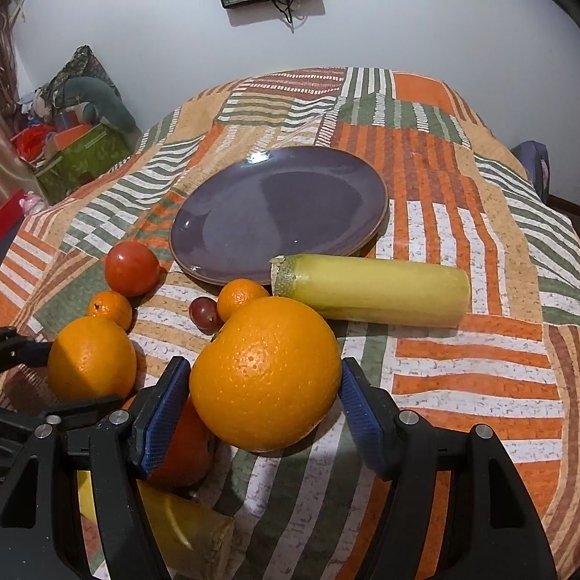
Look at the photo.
The grape: which way does the long yellow-green squash have to move to get there, right or left? Return JSON.
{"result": "left"}

Compared with the plate seen at (279, 218), which side is the long yellow-green squash on in the image, left or right? Return JSON.
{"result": "right"}

Is the long yellow-green squash narrow enough to fit between fingers with a 7 centimeters opening? Return JSON.
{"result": true}

In camera depth, does carrying the plate seen at (279, 218) to the long yellow-green squash take it farther from the lens or closer to the lens? Return JSON.
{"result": "closer"}

To bring the grape over to the plate seen at (279, 218), does the robot need to move it down or up in the image? Return JSON.
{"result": "up"}

